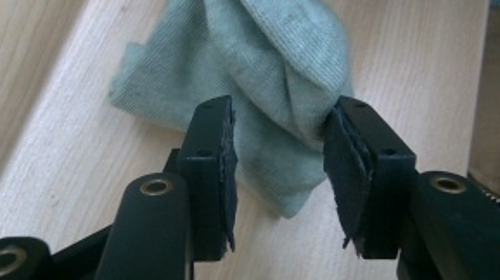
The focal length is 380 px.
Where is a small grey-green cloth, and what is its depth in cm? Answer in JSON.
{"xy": [248, 42], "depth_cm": 9.8}
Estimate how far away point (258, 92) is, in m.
0.10
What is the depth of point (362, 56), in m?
0.17
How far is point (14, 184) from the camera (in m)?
0.13
